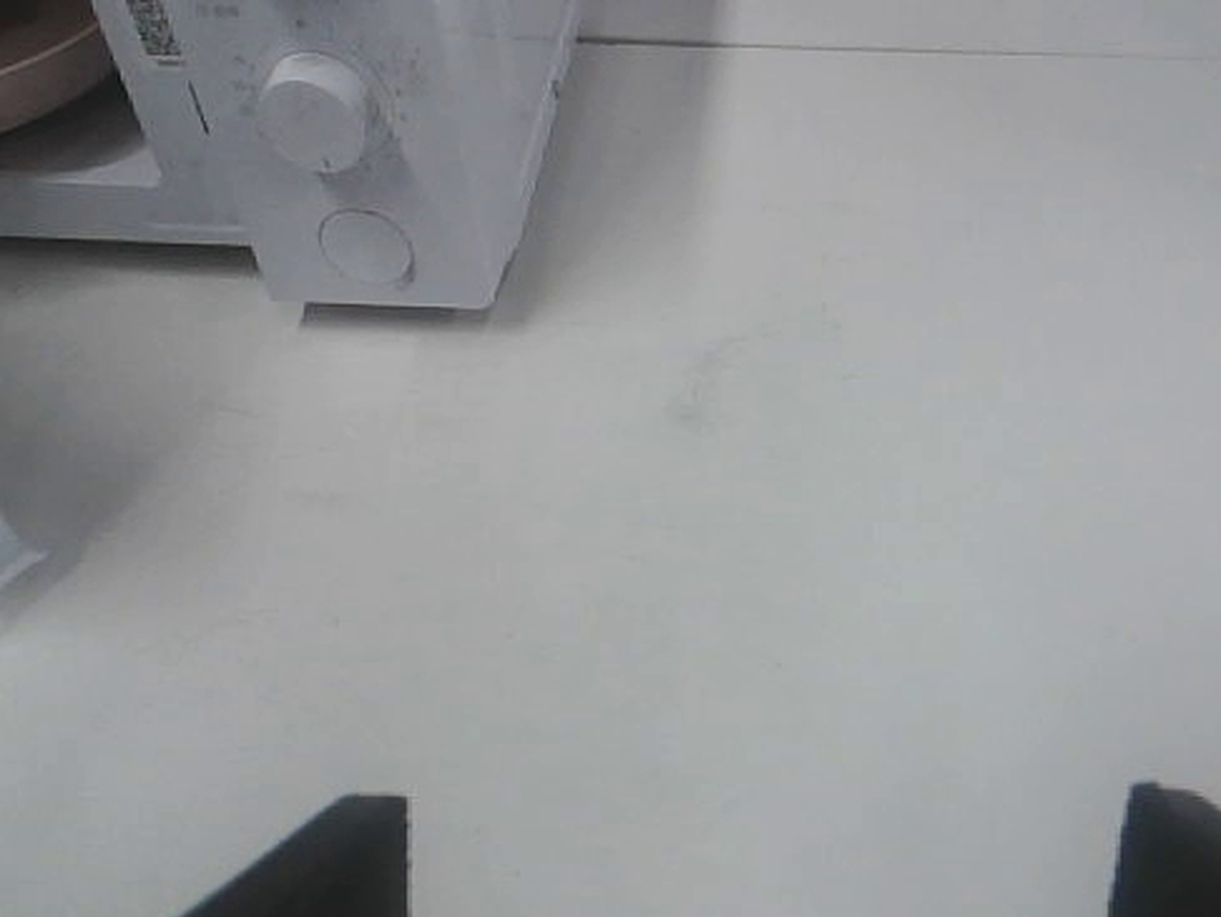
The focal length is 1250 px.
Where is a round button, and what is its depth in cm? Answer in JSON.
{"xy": [317, 111], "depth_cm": 43.1}
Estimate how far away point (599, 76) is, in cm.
66.4
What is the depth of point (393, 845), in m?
0.114
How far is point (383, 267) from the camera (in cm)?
50.1
